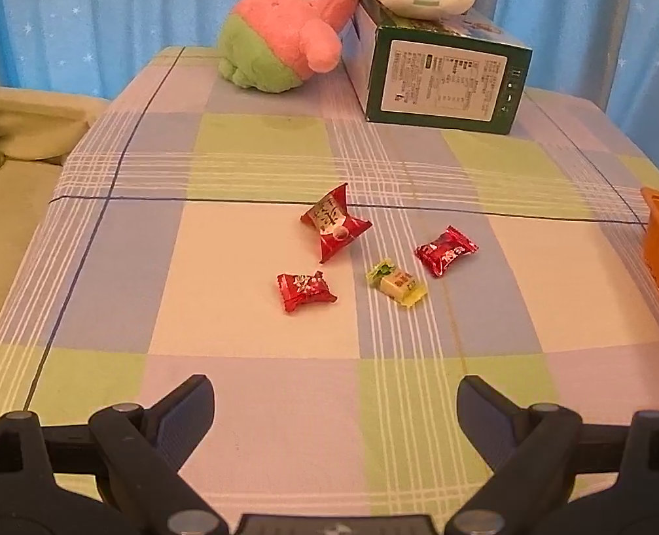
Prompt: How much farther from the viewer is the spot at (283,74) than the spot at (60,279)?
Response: Approximately 24 centimeters.

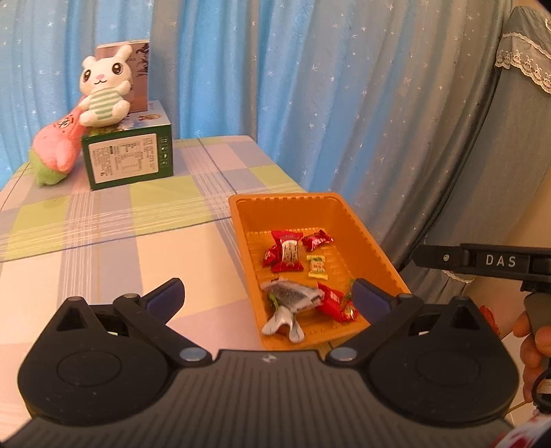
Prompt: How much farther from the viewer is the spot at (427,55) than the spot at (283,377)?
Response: Approximately 67 centimeters.

